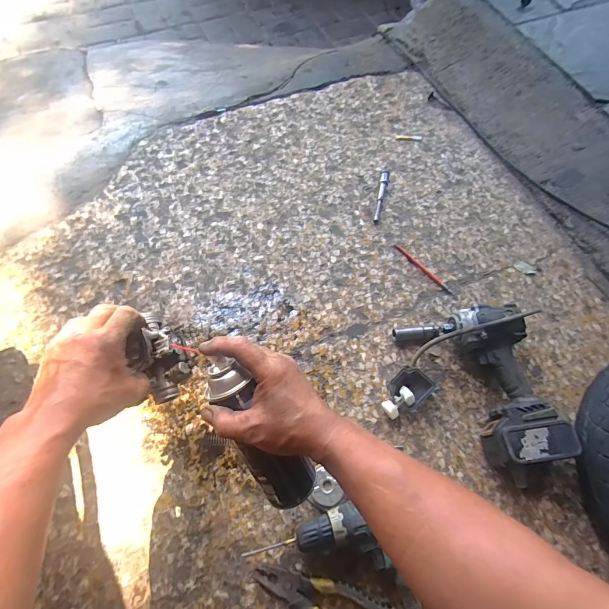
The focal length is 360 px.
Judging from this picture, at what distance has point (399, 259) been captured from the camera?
71.7 cm

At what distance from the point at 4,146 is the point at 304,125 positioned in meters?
0.682

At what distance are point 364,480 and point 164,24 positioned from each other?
1585mm

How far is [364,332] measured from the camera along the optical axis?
65.3cm

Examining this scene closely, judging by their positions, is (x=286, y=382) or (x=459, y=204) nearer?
(x=286, y=382)

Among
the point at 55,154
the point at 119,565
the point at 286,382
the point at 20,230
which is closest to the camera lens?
the point at 286,382

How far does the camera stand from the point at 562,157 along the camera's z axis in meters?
0.766

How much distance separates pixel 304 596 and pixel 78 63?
1405 millimetres

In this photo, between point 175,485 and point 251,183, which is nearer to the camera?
point 175,485

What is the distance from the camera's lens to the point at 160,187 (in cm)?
77.0

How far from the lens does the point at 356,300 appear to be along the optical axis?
678mm

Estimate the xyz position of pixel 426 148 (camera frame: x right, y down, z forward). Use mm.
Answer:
(284, -362, 838)

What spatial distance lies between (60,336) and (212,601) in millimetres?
407

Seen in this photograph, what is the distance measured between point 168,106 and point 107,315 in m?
0.730

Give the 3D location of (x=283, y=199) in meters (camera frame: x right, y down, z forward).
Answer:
(-0.044, -0.224, 0.769)

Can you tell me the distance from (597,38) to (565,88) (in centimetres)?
20.6

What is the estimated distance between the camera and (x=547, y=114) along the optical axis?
2.617 ft

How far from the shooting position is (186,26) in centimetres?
126.0

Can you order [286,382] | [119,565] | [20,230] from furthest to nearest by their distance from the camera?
[20,230] → [119,565] → [286,382]

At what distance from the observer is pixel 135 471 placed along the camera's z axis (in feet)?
1.810

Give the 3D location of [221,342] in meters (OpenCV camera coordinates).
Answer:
(-0.076, 0.034, 0.331)

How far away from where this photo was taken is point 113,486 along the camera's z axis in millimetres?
542

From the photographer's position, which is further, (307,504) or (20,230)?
(20,230)
